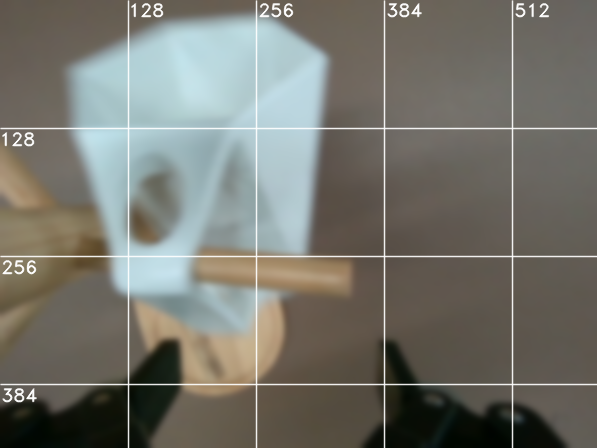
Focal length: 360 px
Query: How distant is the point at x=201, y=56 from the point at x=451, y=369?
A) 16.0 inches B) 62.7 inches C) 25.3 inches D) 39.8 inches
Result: A)
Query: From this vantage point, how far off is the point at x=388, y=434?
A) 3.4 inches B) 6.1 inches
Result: A)
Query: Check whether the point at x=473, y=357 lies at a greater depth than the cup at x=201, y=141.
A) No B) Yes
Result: B)
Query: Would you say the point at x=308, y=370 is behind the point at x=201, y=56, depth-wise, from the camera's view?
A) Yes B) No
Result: A)
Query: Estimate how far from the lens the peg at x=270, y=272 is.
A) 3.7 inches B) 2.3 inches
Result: A)
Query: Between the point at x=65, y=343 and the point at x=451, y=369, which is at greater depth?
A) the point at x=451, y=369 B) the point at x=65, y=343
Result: A)
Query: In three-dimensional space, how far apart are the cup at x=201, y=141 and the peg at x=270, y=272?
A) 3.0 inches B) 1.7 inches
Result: B)
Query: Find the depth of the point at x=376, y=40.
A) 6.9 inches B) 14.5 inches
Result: B)
